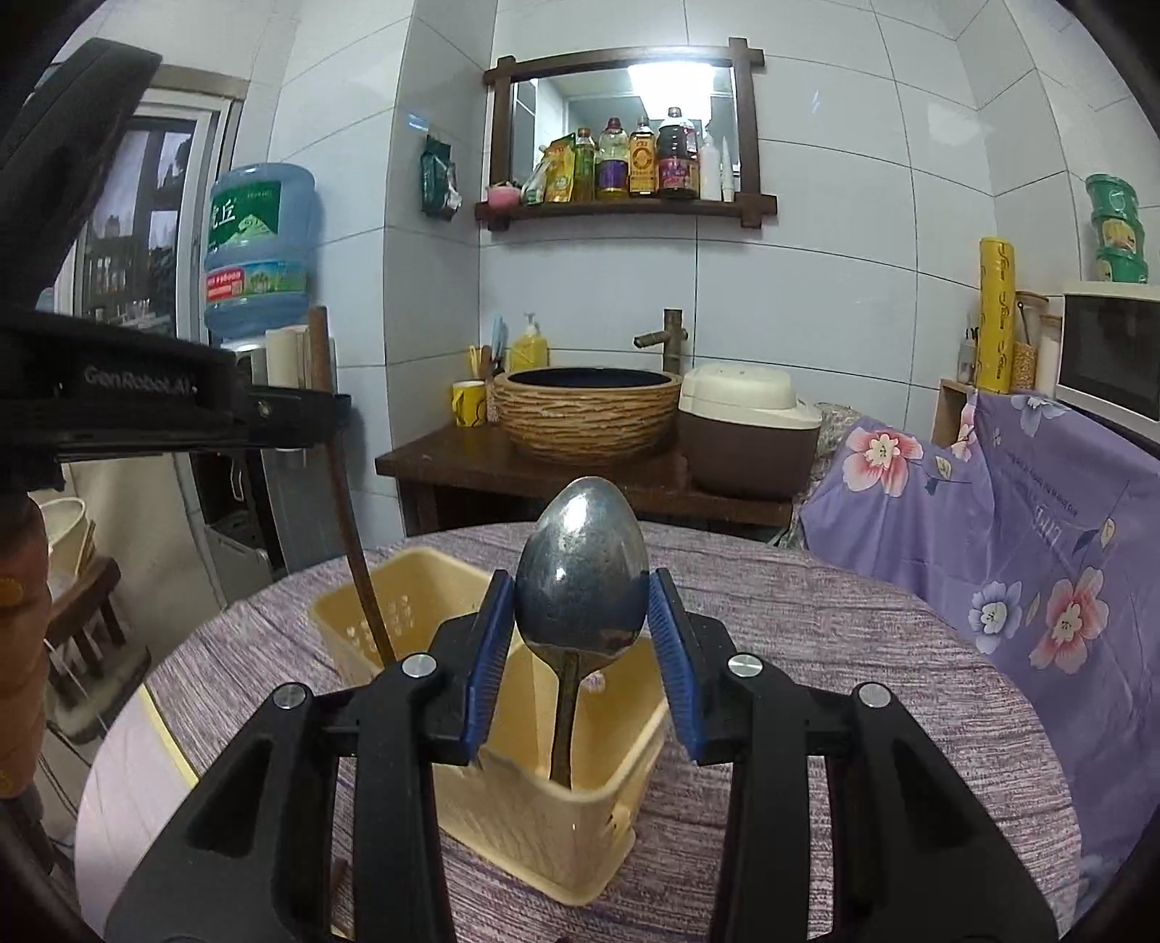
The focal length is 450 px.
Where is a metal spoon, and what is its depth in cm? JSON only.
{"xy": [581, 577], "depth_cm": 11.4}
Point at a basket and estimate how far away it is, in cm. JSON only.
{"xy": [562, 839], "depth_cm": 10.9}
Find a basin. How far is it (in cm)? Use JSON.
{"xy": [562, 414], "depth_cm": 74.5}
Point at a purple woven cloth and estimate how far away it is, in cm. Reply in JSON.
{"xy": [835, 629], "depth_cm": 34.7}
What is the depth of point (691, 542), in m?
0.52
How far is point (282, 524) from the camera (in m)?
0.79
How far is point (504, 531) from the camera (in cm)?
55.5
